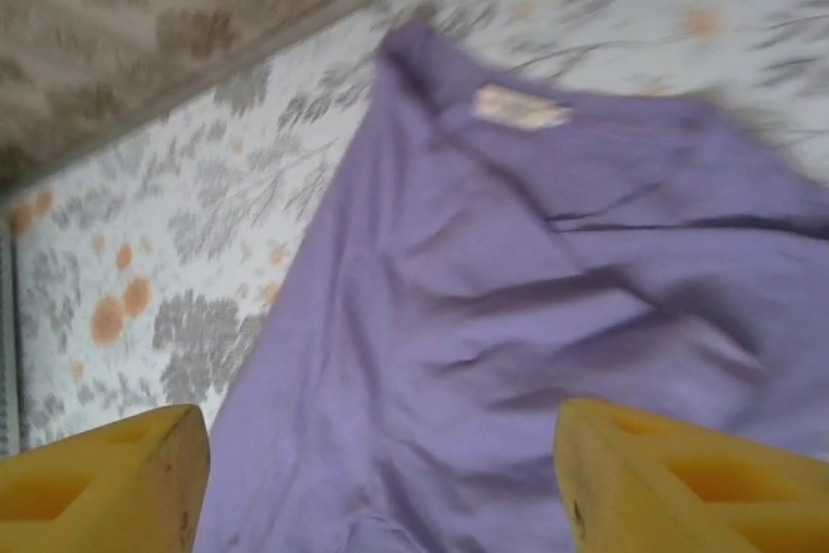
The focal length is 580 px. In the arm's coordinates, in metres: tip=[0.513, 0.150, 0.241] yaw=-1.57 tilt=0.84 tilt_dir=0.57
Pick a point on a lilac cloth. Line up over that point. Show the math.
Lilac cloth: pixel (491, 273)
Spot straight below the gripper: (617, 371)
Error right in the image ≈ -0.060 m
Error up in the image ≈ 0.053 m
Image right, in the arm's axes = (cos(yaw), sin(yaw)) = (cos(-1.57), sin(-1.57)) = (0.001, -1.000)
Image up, in the arm's axes = (-sin(yaw), cos(yaw)) = (1.000, 0.001)
Move = error right · image right + error up · image up = -0.060 · (0.001, -1.000) + 0.053 · (1.000, 0.001) = (0.053, 0.060) m
Target = tip + move = (0.513, 0.150) + (0.053, 0.060) = (0.566, 0.210) m
Length of the move = √(0.053² + 0.060²) = 0.080 m
Lined up before moving (within 0.02 m)? 0.080 ≥ 0.02, so no
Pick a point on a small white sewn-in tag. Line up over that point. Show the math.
Small white sewn-in tag: pixel (504, 106)
Spot straight below the gripper: (617, 371)
Error right in the image ≈ -0.044 m
Error up in the image ≈ 0.148 m
Image right, in the arm's axes = (cos(yaw), sin(yaw)) = (cos(-1.57), sin(-1.57)) = (0.001, -1.000)
Image up, in the arm's axes = (-sin(yaw), cos(yaw)) = (1.000, 0.001)
Move = error right · image right + error up · image up = -0.044 · (0.001, -1.000) + 0.148 · (1.000, 0.001) = (0.148, 0.044) m
Target = tip + move = (0.513, 0.150) + (0.148, 0.044) = (0.661, 0.194) m
Length of the move = √(0.148² + 0.044²) = 0.154 m
Lined up before moving (within 0.02 m)? 0.154 ≥ 0.02, so no
